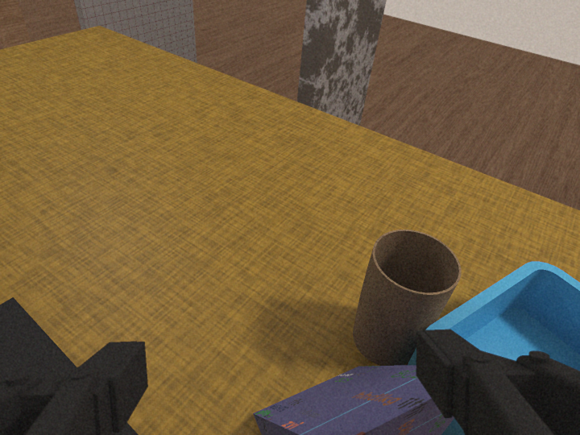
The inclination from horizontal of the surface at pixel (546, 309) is 90°.
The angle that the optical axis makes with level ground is 41°.
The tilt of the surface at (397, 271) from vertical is 2°.
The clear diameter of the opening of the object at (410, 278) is 4.7 cm.
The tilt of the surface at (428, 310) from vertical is 1°.
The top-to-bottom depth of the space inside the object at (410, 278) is 7.3 cm.
